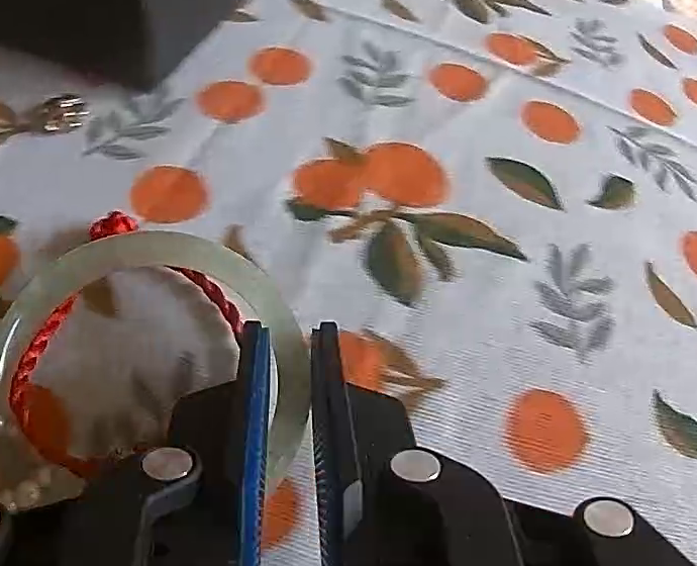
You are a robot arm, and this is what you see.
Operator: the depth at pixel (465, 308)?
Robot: Approximately 6.2in.
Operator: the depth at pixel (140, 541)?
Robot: Approximately 2.7in.
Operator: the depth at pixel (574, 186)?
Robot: Approximately 7.3in.
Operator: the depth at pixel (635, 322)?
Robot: Approximately 6.3in.
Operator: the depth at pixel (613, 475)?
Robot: Approximately 5.3in.
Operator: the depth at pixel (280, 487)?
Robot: Approximately 5.0in.
